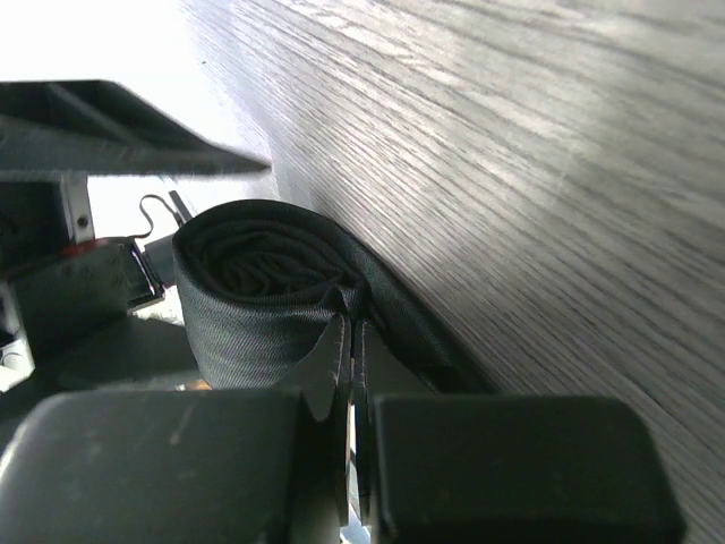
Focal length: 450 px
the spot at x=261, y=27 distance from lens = 13.4 centimeters
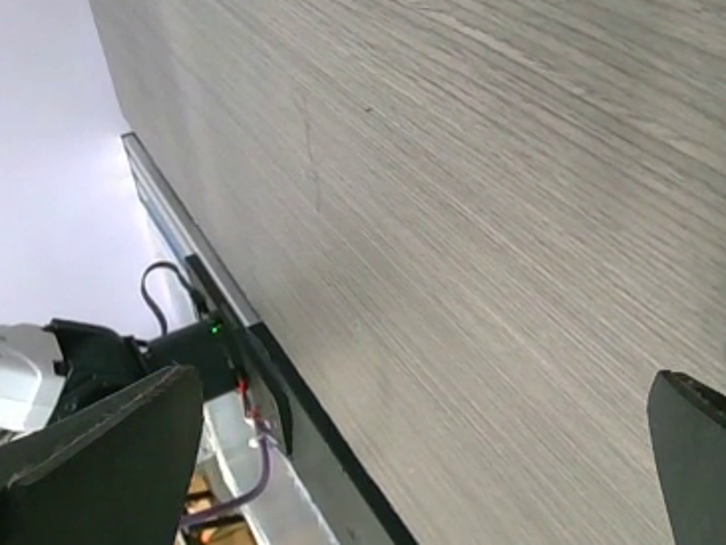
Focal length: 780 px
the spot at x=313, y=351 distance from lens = 44.6 centimeters
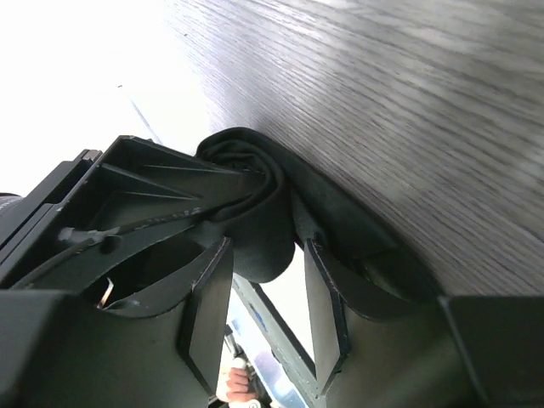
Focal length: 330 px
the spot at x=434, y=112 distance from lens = 8.1 centimeters
